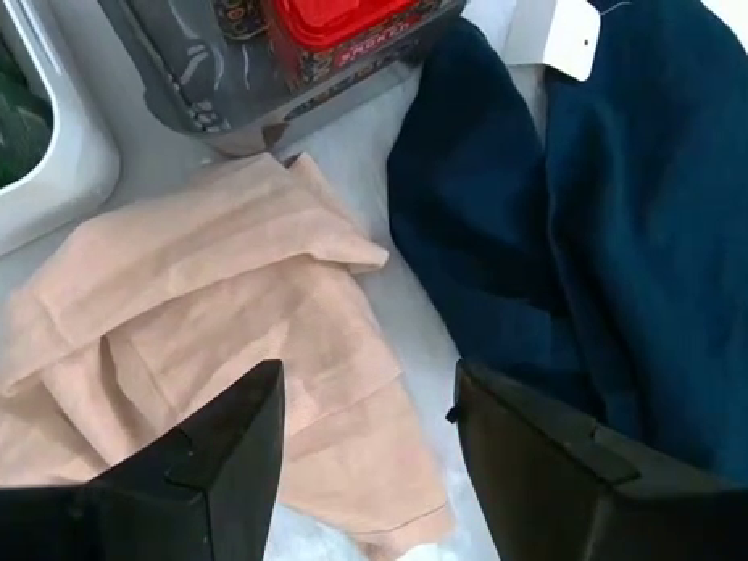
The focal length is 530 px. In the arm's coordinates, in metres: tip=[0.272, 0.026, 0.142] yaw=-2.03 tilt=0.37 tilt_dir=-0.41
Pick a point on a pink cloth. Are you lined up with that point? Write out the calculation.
Pink cloth: at (203, 307)
Where the gripper would land: (353, 337)
Offset right in the image ≈ -0.065 m
Offset up in the image ≈ 0.012 m
Image right, in the arm's axes = (cos(yaw), sin(yaw)) = (cos(-2.03), sin(-2.03)) = (-0.443, -0.896)
Image up, in the arm's axes = (-sin(yaw), cos(yaw)) = (0.896, -0.443)
Move = offset right × image right + offset up × image up = -0.065 × (-0.443, -0.896) + 0.012 × (0.896, -0.443) = (0.040, 0.053) m
New position = tip + move = (0.272, 0.026) + (0.040, 0.053) = (0.312, 0.079) m
Length of the move = √(0.040² + 0.053²) = 0.066 m
Lined up (within 0.02 m)? 0.066 ≥ 0.02, so no
